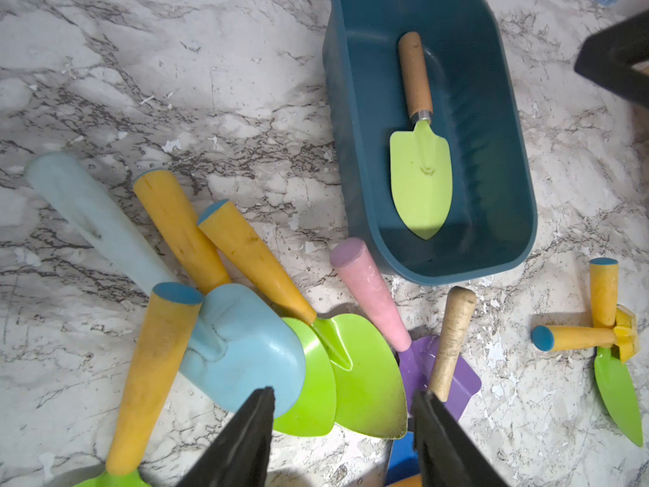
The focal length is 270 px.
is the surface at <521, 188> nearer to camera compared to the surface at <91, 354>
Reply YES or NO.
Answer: NO
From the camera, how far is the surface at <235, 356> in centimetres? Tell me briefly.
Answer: Close to 17.3 cm.
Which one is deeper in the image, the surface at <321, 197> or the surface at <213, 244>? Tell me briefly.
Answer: The surface at <321, 197> is more distant.
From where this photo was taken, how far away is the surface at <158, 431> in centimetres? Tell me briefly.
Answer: Somewhere near 18.3 cm.
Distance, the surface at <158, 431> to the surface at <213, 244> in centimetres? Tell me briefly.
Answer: About 11.9 cm, straight-line.
